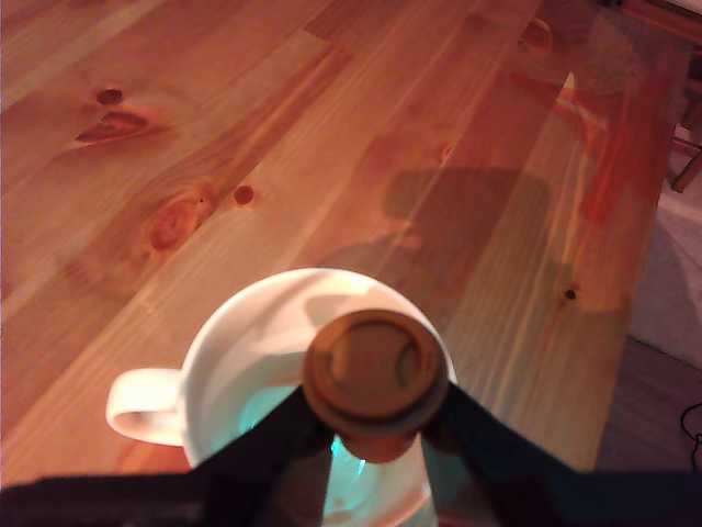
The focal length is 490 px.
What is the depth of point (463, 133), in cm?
33.0
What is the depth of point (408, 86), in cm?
34.6
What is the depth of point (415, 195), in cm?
29.6
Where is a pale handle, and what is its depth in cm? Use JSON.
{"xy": [143, 397], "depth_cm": 15.0}
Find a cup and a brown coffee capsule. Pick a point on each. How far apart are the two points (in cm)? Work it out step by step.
Cup: pixel (242, 367), depth ≈ 16.7 cm
Brown coffee capsule: pixel (374, 370), depth ≈ 9.7 cm
Difference across the image ≈ 4.4 cm
Depth difference = 16.7 - 9.7 = 7.0 cm
Total distance = √(difference across the image² + depth difference²) = √(4.4² + 7.0²) = 8.3 cm
